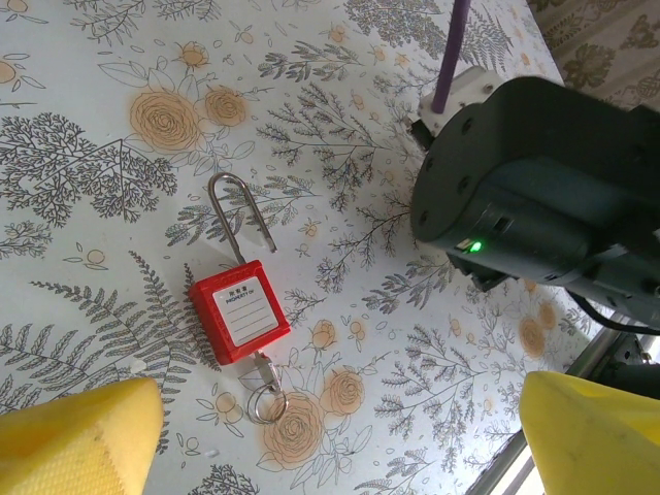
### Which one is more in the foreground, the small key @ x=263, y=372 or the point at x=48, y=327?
The point at x=48, y=327.

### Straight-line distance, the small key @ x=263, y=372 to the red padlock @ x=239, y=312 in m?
Approx. 0.039 metres.

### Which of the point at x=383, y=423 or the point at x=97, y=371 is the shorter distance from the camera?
The point at x=97, y=371.

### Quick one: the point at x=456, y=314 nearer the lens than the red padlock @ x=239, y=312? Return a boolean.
False

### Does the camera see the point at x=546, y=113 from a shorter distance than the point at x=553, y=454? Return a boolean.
False

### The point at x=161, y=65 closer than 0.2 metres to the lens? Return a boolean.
False

